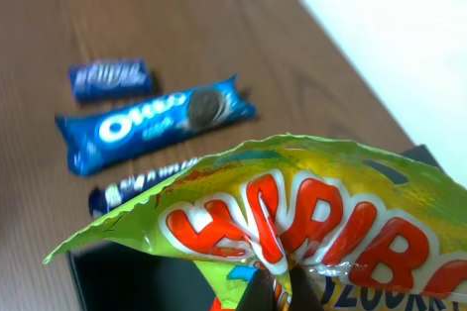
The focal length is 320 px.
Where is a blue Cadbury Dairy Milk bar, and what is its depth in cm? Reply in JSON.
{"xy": [108, 138], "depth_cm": 29.0}
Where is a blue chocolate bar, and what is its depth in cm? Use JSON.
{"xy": [105, 79], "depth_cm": 32.8}
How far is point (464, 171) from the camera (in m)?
0.429
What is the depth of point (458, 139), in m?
0.423
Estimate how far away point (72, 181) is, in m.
0.297
